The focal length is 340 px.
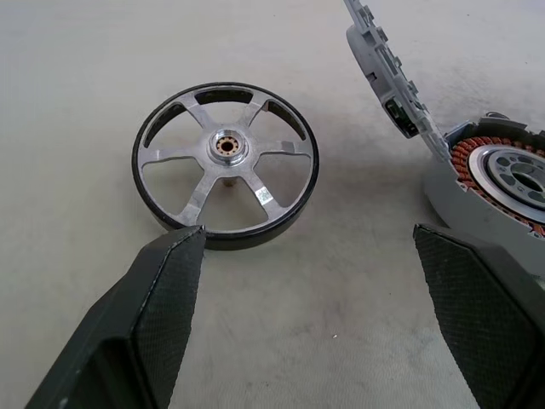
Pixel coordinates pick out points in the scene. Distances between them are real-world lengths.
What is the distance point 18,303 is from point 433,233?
14.5cm

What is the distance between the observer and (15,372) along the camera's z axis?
0.359 ft

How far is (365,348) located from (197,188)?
0.307 ft

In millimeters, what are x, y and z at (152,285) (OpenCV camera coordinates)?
(-23, 15, 65)

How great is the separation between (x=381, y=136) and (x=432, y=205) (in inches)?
2.25

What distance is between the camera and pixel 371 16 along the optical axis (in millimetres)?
127

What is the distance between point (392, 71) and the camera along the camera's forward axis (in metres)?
0.126

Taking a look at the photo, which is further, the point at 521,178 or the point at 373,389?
the point at 521,178

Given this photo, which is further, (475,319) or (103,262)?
(103,262)

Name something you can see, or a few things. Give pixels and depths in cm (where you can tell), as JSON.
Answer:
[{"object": "lid", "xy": [387, 80], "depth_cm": 13.0}, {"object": "spoked rotor", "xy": [225, 164], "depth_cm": 14.9}, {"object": "pale table", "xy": [77, 101]}]

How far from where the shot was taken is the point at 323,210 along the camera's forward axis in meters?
0.174

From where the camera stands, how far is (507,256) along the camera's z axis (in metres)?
0.072

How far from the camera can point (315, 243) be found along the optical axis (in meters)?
0.159

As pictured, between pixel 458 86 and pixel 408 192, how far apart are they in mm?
152

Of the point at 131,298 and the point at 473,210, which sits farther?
the point at 473,210

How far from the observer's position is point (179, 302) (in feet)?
0.257

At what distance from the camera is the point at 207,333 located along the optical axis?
0.413ft

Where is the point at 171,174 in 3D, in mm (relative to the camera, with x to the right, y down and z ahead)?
(-52, -16, 176)
